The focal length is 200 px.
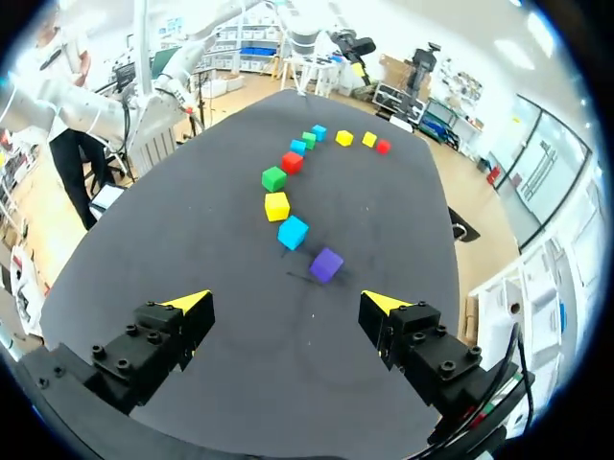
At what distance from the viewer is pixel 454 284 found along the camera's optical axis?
277 mm

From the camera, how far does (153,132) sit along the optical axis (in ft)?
1.77

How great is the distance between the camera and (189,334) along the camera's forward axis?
74 millimetres

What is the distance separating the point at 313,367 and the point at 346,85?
400.0cm

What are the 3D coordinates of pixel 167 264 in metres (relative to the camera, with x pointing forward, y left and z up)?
(0.243, 0.180, -0.057)

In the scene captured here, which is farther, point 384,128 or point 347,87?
point 347,87

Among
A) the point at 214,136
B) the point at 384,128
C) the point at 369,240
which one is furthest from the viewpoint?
the point at 384,128

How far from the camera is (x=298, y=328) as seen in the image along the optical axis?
22.1 cm

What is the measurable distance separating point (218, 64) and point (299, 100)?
4262 mm

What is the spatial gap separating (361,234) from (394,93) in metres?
3.02

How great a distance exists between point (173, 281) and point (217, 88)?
309.1cm

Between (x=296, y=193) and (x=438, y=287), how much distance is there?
1.007 feet

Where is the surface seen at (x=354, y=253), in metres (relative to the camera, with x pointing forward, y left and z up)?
(0.297, -0.091, -0.045)

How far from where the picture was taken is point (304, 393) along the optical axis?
0.559 ft

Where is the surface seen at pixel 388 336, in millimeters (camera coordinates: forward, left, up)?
(71, -40, -49)

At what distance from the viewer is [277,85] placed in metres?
2.93

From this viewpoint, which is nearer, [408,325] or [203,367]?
[408,325]

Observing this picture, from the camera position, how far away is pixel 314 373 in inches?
7.37

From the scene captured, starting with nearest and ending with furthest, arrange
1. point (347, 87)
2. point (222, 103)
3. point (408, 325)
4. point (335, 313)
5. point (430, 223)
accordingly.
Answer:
point (408, 325), point (335, 313), point (430, 223), point (222, 103), point (347, 87)

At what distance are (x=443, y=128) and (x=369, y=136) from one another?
3.55 metres

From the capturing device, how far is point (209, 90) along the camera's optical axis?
211.1cm

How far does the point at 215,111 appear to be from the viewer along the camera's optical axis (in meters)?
2.07

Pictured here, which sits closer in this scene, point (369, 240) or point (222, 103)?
point (369, 240)
